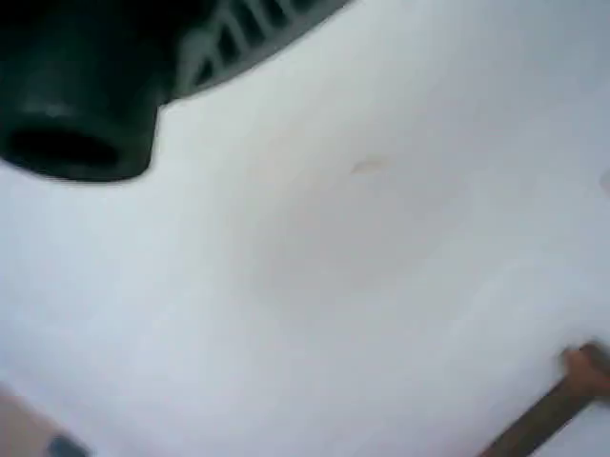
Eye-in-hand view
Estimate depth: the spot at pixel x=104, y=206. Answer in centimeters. That's 25.4 cm.
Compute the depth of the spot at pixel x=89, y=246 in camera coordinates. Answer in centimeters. The depth is 24.7 cm.
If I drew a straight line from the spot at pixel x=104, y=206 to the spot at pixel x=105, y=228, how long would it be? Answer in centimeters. The distance is about 1.4 cm.
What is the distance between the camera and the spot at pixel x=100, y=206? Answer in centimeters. Somewhere near 25.4 cm.
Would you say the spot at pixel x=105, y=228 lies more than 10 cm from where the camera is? yes
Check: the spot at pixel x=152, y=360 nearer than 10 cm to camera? no
